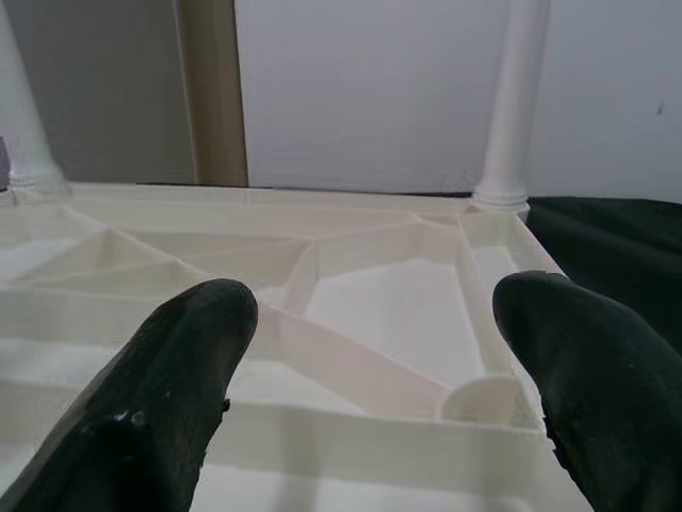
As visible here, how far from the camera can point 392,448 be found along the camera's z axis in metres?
0.14

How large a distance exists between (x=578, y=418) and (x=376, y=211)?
0.28 meters

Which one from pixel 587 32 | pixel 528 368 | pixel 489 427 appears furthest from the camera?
pixel 587 32

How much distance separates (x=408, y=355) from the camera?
197 millimetres

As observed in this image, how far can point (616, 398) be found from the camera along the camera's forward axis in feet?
0.21

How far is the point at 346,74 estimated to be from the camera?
506 mm

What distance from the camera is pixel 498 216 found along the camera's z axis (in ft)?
1.11

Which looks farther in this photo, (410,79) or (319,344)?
(410,79)

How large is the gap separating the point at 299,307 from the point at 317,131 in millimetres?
336

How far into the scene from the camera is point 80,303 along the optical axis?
8.60 inches

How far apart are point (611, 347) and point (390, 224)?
28.4 cm

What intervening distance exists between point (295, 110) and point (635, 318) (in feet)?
1.65

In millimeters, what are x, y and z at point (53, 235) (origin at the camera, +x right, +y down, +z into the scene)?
(-238, -13, 356)

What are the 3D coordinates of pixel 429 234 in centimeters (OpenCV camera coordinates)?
(6.5, -1.2, 32.0)

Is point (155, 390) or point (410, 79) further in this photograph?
point (410, 79)

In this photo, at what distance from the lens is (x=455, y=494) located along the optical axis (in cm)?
13.8

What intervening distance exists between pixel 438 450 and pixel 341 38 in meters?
0.47

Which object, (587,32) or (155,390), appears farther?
(587,32)

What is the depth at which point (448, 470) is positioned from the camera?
5.43 inches

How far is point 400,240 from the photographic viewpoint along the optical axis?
31.6cm

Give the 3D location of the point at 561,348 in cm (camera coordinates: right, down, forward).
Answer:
(3.9, 1.7, 7.6)

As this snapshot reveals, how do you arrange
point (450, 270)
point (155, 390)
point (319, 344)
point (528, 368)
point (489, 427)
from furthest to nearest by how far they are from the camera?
point (450, 270) > point (319, 344) > point (489, 427) > point (528, 368) > point (155, 390)
